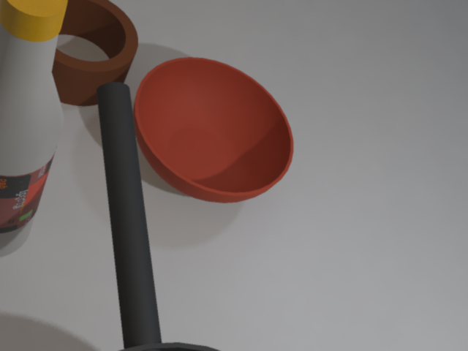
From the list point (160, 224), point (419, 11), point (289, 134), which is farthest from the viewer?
point (419, 11)

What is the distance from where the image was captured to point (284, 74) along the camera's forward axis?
69.8 cm

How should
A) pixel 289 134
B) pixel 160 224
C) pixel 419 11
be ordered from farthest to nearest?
pixel 419 11
pixel 289 134
pixel 160 224

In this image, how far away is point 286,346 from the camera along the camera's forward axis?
20.06 inches

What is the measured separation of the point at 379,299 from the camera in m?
0.576

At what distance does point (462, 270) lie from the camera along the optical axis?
642 millimetres

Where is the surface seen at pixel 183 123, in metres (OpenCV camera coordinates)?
(-0.048, -0.050, 0.590)

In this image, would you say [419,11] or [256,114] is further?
[419,11]

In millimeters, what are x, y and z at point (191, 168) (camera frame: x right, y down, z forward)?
(-40, -6, 565)

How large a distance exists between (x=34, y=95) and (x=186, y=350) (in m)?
0.167

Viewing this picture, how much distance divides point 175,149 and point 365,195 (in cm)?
21.2

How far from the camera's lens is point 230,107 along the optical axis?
1.984ft

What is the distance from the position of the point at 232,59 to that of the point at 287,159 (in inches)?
6.82

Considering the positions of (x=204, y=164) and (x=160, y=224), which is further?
(x=204, y=164)

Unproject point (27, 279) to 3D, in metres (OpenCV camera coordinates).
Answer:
(-0.153, 0.077, 0.453)

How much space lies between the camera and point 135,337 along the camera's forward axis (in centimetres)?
34.3

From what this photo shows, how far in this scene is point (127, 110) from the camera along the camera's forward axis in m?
0.393

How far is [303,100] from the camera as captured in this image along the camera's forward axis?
68.6 centimetres

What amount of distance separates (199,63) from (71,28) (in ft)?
0.431

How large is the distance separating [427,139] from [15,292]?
508mm

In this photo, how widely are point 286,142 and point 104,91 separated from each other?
222mm

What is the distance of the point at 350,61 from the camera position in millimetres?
762

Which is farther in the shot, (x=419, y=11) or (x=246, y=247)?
(x=419, y=11)
